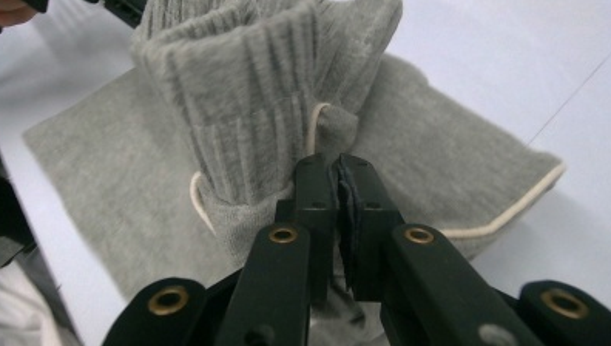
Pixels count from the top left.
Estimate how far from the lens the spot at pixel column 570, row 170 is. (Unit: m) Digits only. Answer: 0.150
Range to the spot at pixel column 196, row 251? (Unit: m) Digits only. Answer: 0.169
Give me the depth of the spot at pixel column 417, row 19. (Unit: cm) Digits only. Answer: 21.1
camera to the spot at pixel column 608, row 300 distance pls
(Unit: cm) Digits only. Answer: 12.6
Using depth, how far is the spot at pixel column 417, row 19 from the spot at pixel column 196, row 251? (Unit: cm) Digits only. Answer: 19.0
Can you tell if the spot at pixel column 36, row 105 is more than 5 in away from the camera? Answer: yes
